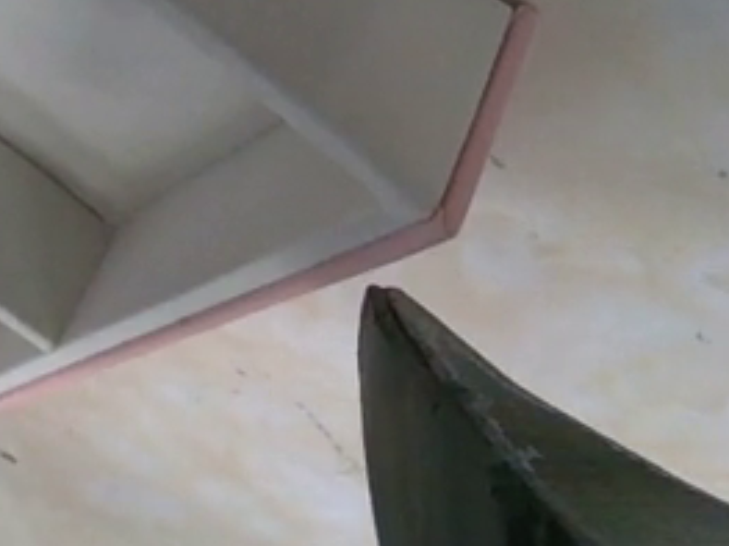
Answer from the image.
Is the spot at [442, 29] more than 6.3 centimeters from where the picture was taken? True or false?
True.

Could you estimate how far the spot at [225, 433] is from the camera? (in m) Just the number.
0.261

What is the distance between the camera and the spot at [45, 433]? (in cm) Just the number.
30.7

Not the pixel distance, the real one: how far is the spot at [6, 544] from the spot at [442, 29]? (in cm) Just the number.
34.4

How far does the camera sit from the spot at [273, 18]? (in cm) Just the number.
11.3

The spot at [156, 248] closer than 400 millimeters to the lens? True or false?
True.

